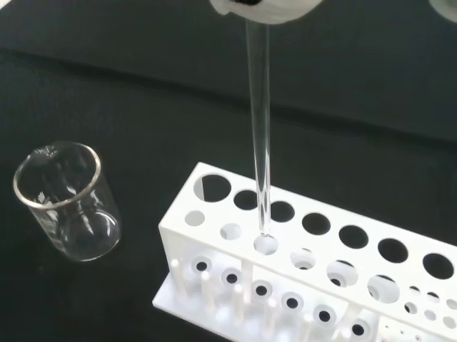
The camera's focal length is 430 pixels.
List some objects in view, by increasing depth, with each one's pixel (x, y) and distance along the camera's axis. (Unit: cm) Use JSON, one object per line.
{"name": "white test tube rack", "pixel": [325, 272], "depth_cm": 31.0}
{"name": "glass beaker", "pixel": [63, 184], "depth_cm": 40.8}

